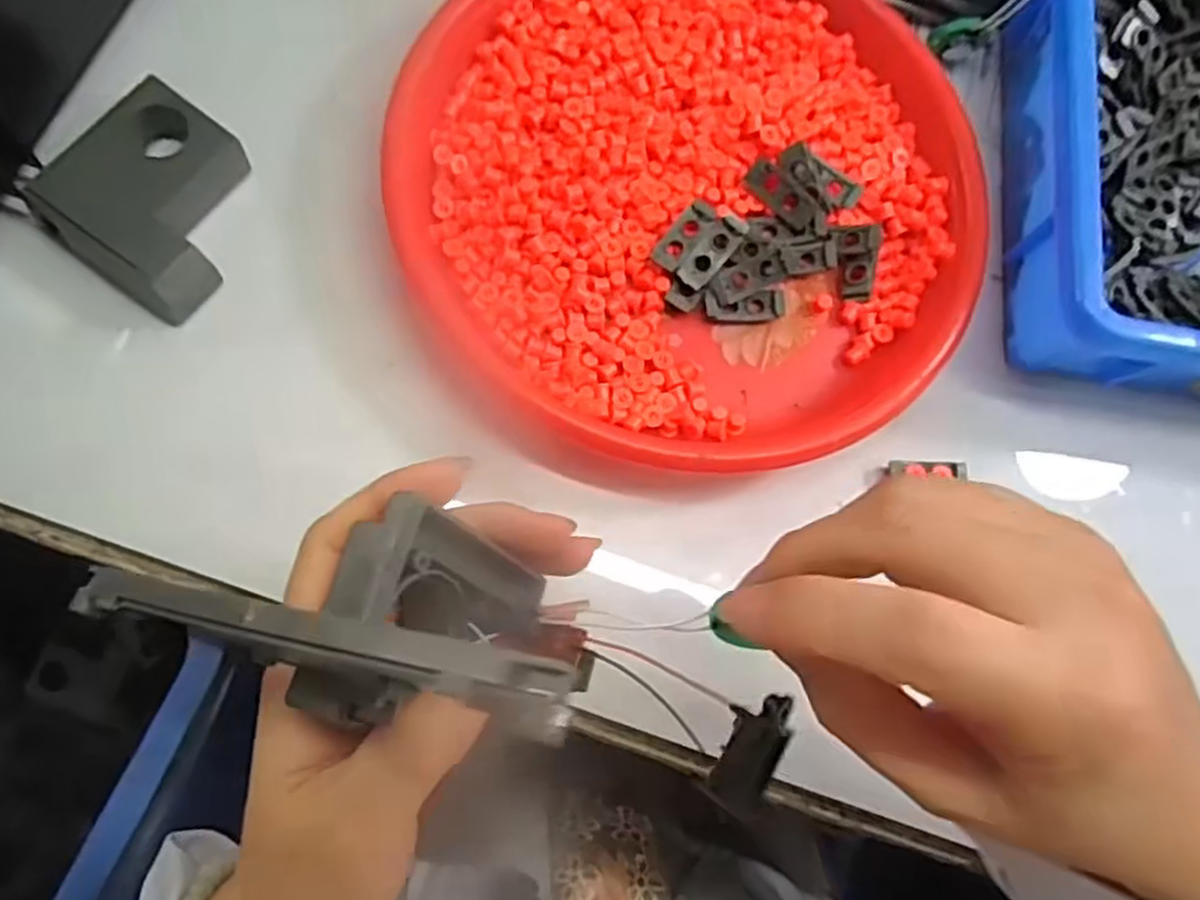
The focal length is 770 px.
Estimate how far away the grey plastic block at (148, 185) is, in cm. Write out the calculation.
Edges: (54, 158), (220, 286)
Real size ≈ 8.8 cm
Size in the image = √((220 - 54)² + (286 - 158)²) = 210 px
Distance from the camera = focal length × real size / size in the image = 770 × 8.8 / 210 = 32.3 cm
